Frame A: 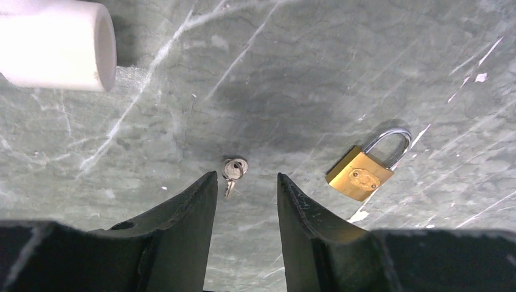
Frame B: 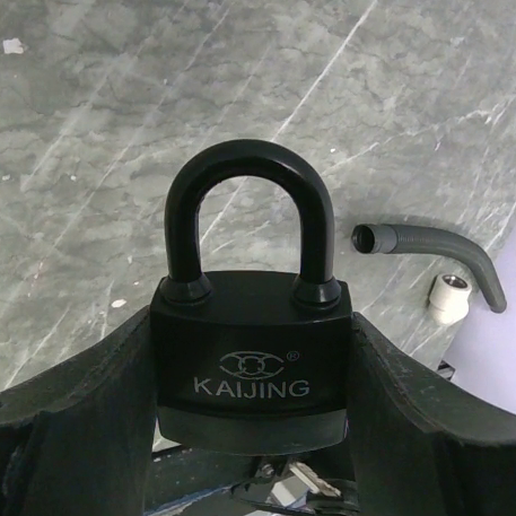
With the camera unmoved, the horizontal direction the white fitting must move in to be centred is left.
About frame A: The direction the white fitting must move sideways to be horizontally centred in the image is right.
